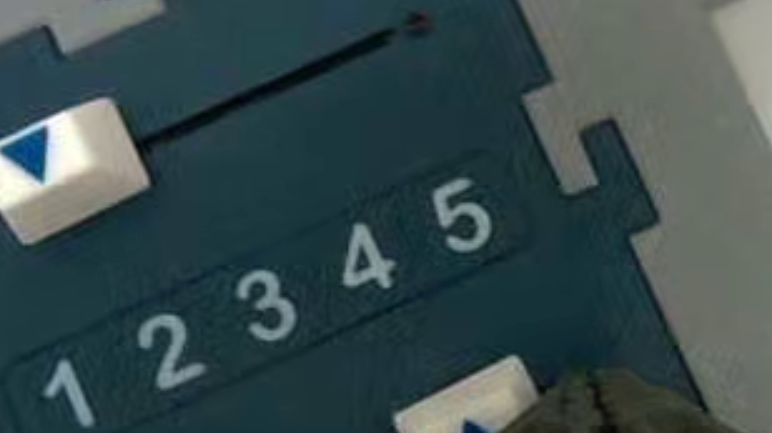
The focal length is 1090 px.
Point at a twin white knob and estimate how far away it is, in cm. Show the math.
Pixel: (61, 166)
Edges: (40, 123), (84, 219)
Apparent size = √((84 − 40)² + (219 − 123)²) = 106 px
Actual size ≈ 1.4 cm
Depth = focal length × actual size / apparent size = 1090 × 1.4 / 106 = 14.4 cm
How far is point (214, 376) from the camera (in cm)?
14.9
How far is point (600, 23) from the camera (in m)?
0.15
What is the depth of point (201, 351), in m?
0.15
